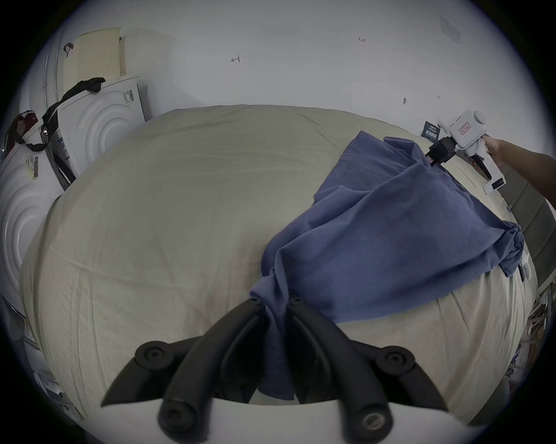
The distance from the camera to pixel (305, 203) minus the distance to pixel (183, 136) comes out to -15.1 centimetres.
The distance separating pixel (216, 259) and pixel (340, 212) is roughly 12.6 centimetres.
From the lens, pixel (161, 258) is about 12.6 centimetres away.
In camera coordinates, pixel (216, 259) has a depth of 12.9 centimetres.
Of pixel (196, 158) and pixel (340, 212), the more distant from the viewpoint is pixel (196, 158).
